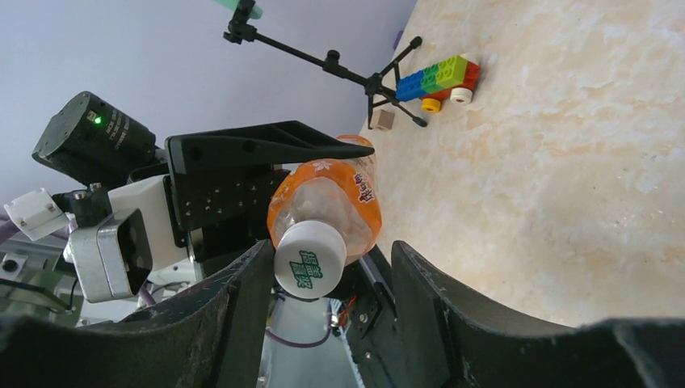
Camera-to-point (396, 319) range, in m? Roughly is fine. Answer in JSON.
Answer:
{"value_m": 0.49}
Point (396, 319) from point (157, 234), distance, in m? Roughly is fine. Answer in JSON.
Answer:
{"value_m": 0.36}
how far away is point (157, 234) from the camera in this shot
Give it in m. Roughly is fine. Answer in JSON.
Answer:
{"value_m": 0.22}
